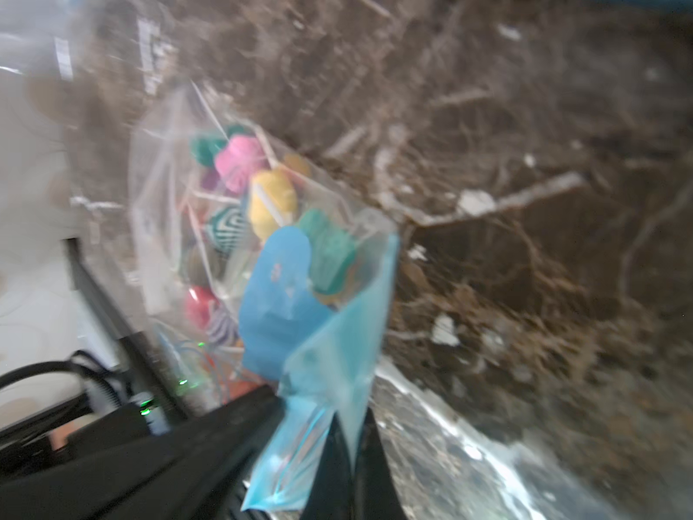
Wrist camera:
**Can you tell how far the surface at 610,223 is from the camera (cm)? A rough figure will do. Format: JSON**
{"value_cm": 6}

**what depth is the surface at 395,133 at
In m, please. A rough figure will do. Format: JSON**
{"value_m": 0.09}

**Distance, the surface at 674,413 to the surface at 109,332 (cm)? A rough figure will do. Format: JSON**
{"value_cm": 44}

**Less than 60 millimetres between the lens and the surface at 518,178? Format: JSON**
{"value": false}

